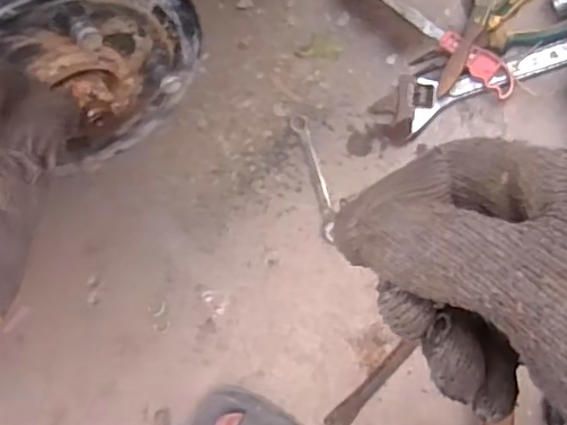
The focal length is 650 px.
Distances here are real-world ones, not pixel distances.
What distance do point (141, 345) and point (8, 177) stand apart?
0.527 metres

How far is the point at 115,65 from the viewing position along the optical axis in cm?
39.3

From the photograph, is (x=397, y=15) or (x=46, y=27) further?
(x=397, y=15)

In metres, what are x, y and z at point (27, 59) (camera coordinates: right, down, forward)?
(-0.124, -0.078, 0.368)

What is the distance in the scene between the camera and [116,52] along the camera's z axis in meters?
0.393

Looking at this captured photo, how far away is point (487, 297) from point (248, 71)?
24.81 inches

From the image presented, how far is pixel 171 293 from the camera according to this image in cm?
80.0

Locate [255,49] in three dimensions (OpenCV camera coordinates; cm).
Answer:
(-2.7, -18.7, 76.6)

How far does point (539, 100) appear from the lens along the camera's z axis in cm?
64.8

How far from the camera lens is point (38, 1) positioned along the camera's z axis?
348mm

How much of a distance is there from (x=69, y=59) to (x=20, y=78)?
3.5 cm

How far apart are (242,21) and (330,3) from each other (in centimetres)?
11.2

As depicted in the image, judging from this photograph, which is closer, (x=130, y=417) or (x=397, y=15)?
(x=397, y=15)

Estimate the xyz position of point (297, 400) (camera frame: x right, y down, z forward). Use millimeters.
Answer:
(20, 210, 747)

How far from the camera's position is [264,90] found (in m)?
0.756

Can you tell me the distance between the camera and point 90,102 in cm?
38.7

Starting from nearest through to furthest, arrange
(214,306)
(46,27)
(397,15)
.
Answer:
1. (46,27)
2. (397,15)
3. (214,306)

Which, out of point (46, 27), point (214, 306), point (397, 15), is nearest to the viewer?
point (46, 27)

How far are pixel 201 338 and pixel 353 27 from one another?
392 millimetres

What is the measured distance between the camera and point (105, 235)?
815 mm

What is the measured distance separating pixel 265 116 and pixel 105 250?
242 mm

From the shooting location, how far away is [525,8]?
650 mm
